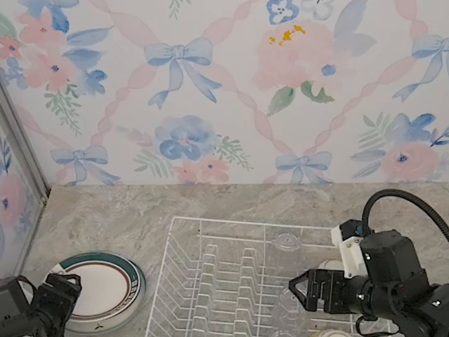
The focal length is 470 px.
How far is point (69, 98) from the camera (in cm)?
105.1
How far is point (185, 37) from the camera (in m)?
0.948
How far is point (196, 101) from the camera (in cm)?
105.4
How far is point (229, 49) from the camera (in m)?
0.961
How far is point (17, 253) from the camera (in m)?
1.158
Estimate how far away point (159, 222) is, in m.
1.167
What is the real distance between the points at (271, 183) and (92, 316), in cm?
57.8
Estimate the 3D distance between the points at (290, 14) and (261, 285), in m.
0.552
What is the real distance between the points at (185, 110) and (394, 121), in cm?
49.1
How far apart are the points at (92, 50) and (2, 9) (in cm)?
17.5
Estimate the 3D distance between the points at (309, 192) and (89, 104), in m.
0.581
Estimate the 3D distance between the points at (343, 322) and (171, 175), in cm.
57.9
